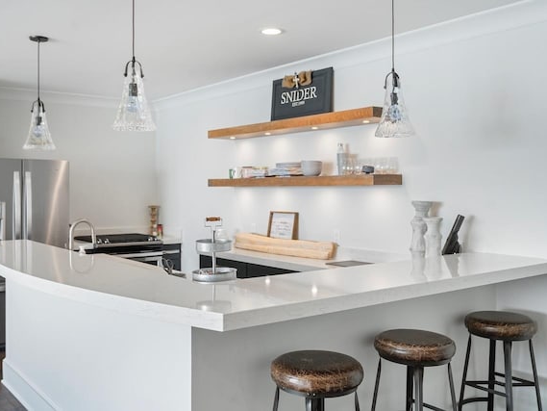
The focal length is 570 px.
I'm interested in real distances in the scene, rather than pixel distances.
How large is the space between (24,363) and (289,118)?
269 centimetres

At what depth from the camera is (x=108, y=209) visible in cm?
655

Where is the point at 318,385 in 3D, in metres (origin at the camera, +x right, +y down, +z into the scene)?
(0.17, 0.66, 2.07)

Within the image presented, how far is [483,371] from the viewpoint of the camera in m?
3.44

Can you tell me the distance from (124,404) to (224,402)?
1.88 feet

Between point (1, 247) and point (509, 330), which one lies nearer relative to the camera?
point (509, 330)

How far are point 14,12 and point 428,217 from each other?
2.89 m

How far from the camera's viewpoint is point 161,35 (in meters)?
3.86

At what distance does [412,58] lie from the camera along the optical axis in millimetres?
3913

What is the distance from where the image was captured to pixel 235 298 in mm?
2053

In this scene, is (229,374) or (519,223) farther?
(519,223)

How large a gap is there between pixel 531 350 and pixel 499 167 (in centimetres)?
109

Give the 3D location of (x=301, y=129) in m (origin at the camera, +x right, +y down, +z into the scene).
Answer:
(0.23, -0.63, 4.67)

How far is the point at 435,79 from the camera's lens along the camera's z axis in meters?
3.78

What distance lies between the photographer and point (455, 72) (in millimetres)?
3673

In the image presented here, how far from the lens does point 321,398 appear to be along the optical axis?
6.90 feet

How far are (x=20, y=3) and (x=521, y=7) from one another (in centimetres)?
287

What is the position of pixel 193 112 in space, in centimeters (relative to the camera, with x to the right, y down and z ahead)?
(-87, -102, 616)

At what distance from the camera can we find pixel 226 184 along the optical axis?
529 centimetres

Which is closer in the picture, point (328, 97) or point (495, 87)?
point (495, 87)

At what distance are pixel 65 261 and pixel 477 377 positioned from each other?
2.52m

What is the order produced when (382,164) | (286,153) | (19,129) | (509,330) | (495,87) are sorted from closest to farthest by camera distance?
1. (509,330)
2. (495,87)
3. (382,164)
4. (286,153)
5. (19,129)

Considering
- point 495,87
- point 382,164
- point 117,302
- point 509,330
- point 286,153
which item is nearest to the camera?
point 117,302
